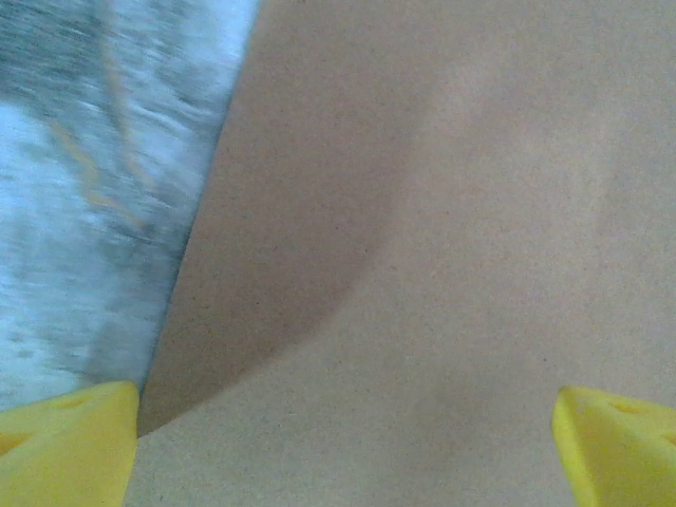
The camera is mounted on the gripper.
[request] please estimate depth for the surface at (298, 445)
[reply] 11.0 centimetres.
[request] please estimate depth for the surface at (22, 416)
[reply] 7.4 centimetres.
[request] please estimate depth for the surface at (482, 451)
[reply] 13.4 centimetres.
